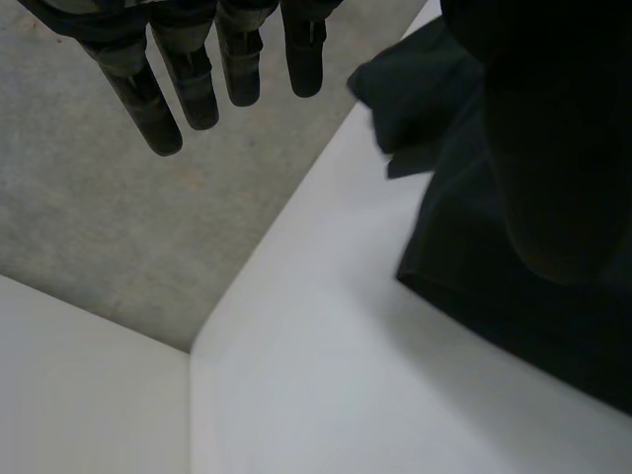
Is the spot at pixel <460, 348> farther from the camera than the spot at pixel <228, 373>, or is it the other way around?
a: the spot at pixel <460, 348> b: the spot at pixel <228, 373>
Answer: b
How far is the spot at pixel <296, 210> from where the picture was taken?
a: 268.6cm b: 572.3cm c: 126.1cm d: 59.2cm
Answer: d
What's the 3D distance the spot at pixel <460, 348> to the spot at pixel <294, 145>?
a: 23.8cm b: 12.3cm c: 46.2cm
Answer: c
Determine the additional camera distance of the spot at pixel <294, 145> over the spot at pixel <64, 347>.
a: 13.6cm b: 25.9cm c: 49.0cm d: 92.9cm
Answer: a
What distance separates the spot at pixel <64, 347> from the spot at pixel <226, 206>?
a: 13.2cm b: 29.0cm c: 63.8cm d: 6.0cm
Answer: b
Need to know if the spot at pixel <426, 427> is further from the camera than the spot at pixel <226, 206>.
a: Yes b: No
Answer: b
